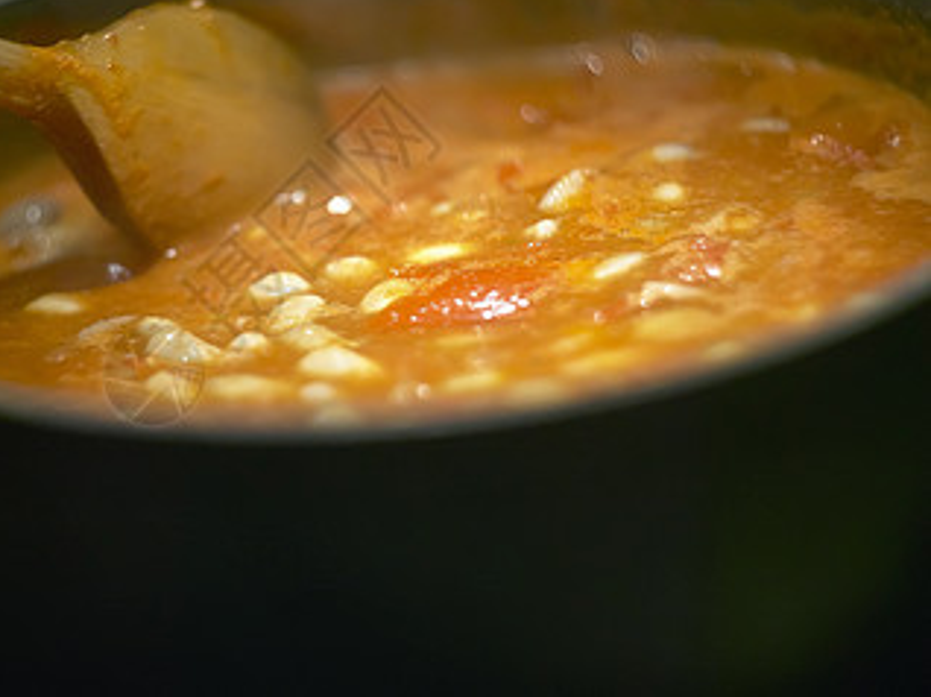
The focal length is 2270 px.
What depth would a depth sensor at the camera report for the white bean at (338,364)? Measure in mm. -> 358 millimeters
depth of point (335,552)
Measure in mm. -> 293 millimeters
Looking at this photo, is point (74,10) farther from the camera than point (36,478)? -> yes
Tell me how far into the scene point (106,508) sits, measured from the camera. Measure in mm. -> 298 millimeters
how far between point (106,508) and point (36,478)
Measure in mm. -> 10 millimeters
